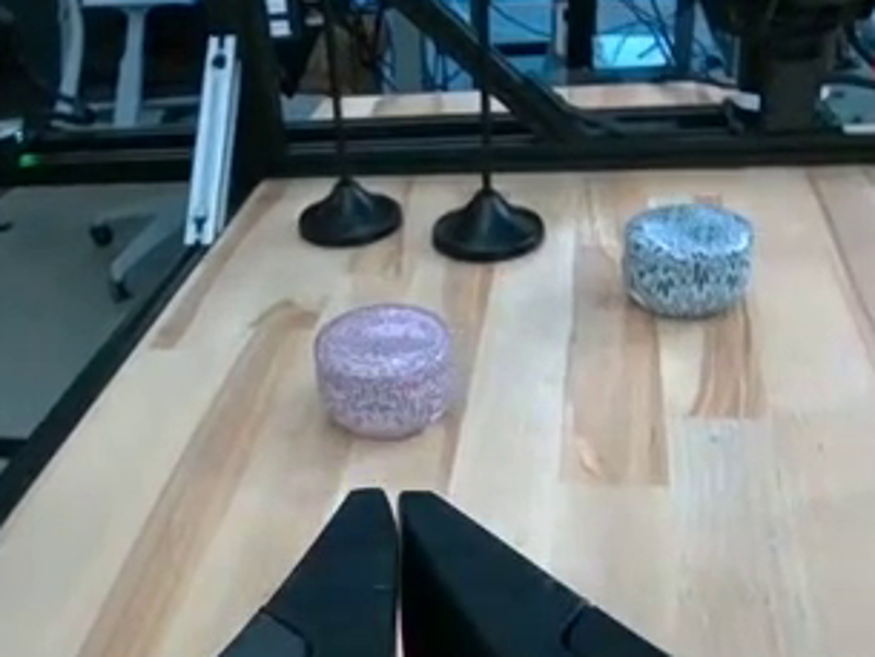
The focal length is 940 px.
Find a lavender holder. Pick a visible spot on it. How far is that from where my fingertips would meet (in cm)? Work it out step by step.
Where the fingertips would meet: pixel (415, 542), depth ≈ 10.9 cm
Lavender holder: pixel (388, 342), depth ≈ 41.3 cm
Forward = object depth − fingertip depth = 41.3 − 10.9 = 30.4 cm
Right of the fingertips ≈ 1.8 cm
Down from the fingertips ≈ -3.6 cm
Distance = √(forward² + right² + down²) = √(30.4² + 1.8² + (-3.6)²) = 30.7 cm
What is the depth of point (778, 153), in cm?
60.8
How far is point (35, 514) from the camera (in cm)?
40.5
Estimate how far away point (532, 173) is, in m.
0.66
